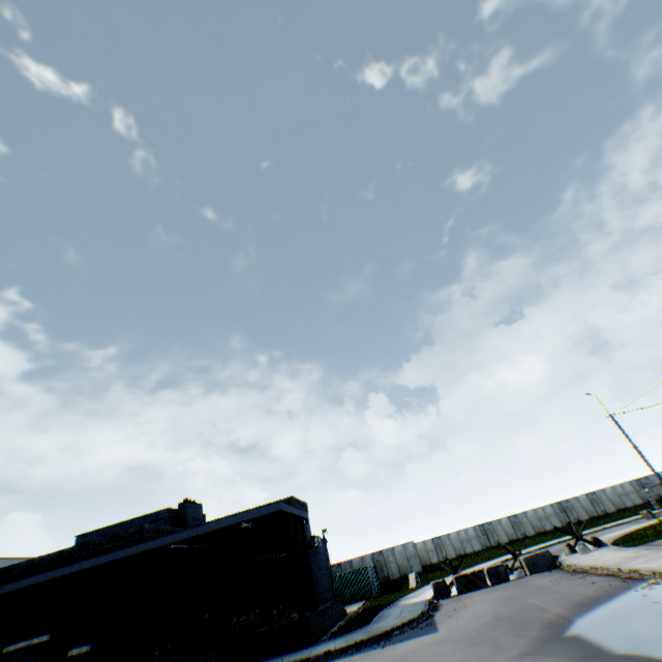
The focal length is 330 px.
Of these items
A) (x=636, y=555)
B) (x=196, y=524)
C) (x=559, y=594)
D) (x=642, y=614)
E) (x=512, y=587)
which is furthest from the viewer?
(x=196, y=524)

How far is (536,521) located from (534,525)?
0.63 metres

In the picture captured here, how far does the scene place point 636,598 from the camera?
9.32 metres

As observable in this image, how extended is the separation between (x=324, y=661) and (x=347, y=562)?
92.0 feet

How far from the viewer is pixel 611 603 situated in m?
9.49

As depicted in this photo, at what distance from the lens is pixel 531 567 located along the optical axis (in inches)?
740

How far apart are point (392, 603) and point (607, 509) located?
1606 inches

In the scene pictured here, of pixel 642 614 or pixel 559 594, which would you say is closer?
pixel 642 614

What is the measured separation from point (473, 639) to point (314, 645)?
842 cm

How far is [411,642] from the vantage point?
11531mm

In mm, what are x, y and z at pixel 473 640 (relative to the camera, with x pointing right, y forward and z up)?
(4196, 9766, -9140)

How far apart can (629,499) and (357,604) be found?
4176 cm

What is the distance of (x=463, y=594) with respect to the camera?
18.5 m

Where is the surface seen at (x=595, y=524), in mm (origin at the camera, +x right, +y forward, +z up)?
(29817, 37344, -21881)

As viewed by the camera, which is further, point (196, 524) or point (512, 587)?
point (196, 524)

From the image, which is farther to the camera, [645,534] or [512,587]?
[645,534]

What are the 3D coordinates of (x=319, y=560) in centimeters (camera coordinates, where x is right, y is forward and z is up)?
(-86, 2402, -1662)

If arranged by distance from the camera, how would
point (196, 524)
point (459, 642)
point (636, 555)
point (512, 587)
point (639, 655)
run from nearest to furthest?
point (639, 655) → point (459, 642) → point (636, 555) → point (512, 587) → point (196, 524)

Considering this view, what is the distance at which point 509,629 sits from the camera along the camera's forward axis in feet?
32.3

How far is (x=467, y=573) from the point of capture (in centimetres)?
1939

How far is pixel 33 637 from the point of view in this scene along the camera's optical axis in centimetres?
1752

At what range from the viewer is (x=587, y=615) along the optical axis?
905 cm

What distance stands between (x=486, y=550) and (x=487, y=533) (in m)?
2.12
